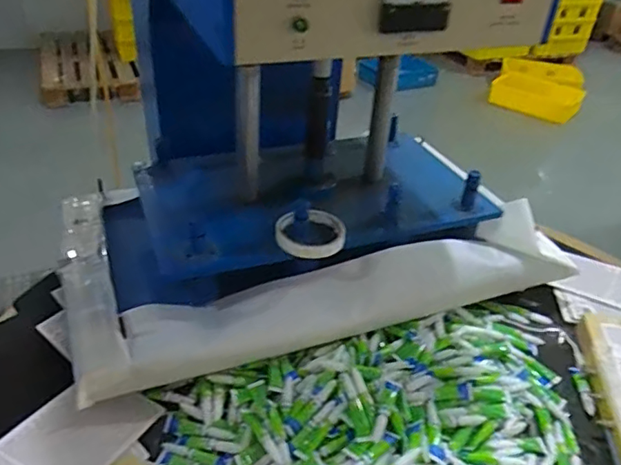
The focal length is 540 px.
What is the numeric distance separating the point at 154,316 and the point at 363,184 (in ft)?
1.192

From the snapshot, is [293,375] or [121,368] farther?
[293,375]

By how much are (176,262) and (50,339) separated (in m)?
0.220

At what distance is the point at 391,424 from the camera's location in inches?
23.50

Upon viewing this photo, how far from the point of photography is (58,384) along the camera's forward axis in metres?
0.683

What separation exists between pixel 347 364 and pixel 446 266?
194 mm

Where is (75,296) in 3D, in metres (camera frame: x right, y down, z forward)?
(-0.318, 0.087, 0.727)

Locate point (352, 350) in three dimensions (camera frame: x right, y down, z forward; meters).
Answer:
(0.054, 0.151, 0.684)

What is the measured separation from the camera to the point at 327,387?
25.12 inches

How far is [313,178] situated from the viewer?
790 millimetres

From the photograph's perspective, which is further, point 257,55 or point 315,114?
point 315,114

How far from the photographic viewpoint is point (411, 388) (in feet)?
2.109

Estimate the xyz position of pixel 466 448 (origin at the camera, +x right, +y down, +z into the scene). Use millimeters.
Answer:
(174, 242, 596)

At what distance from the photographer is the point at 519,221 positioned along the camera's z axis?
77.4 centimetres

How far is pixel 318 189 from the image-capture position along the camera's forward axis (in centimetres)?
77.4

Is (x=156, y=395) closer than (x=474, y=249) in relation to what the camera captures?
Yes

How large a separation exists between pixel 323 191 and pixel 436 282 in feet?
0.675

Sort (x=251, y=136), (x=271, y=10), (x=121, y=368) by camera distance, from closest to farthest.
(x=271, y=10), (x=121, y=368), (x=251, y=136)

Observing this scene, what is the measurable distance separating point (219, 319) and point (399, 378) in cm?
23.3

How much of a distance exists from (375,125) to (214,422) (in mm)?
463

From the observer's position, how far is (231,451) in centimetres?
59.2

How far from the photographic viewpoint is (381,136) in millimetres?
800

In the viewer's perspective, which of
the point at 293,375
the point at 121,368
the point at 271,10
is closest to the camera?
the point at 271,10
